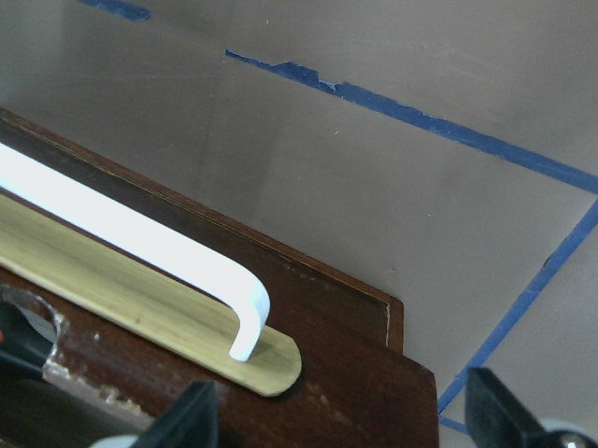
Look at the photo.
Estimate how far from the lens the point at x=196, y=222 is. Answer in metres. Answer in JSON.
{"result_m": 0.310}

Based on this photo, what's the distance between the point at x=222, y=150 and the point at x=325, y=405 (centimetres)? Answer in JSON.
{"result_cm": 19.3}

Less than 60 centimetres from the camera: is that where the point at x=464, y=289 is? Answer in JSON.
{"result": true}

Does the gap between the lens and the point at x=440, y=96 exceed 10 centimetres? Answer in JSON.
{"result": true}

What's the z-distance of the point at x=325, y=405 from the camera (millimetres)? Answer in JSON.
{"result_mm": 163}

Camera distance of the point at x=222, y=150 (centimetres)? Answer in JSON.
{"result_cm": 30.2}

